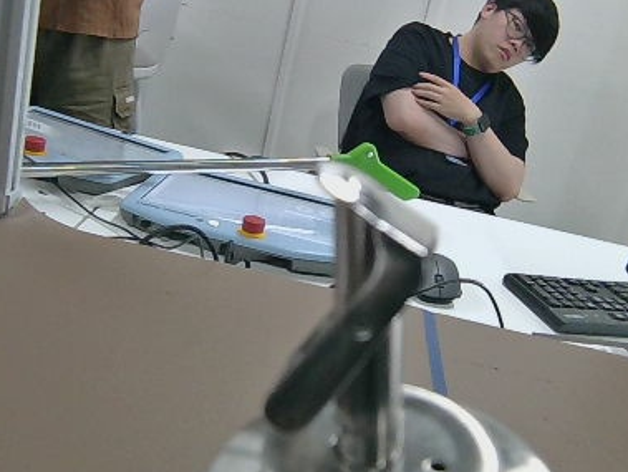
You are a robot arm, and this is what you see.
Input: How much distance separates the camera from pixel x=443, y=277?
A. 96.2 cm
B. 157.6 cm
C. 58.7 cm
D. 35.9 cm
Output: A.
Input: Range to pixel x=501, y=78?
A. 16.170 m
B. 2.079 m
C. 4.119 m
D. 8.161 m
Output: B.
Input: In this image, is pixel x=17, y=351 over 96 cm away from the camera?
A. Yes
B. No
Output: B.
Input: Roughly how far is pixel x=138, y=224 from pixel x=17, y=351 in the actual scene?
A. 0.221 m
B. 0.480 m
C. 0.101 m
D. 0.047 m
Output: B.
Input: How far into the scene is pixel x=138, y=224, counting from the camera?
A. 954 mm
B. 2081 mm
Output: A.
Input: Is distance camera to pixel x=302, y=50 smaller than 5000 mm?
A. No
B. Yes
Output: B.
